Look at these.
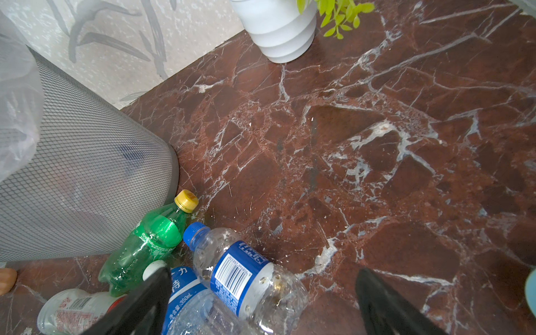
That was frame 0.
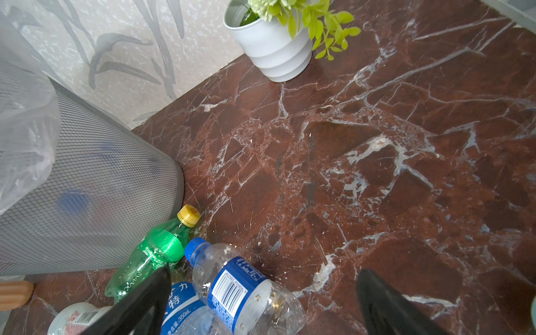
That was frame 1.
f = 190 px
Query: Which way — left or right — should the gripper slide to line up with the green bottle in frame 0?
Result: left
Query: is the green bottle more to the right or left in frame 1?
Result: left
